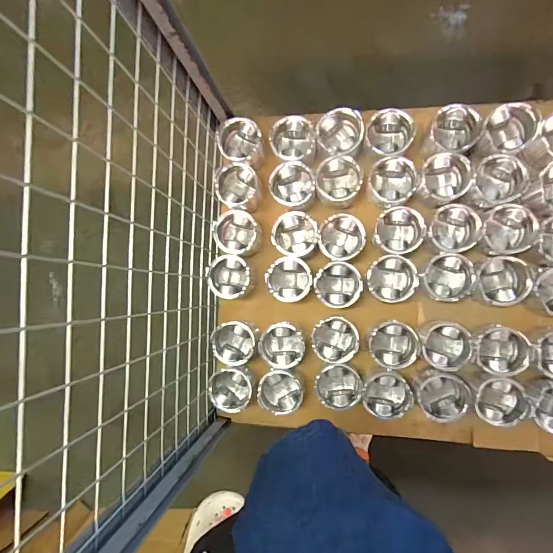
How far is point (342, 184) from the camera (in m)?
0.741
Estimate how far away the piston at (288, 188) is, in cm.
79.8
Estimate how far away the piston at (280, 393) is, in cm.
78.4
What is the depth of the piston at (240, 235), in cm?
81.8
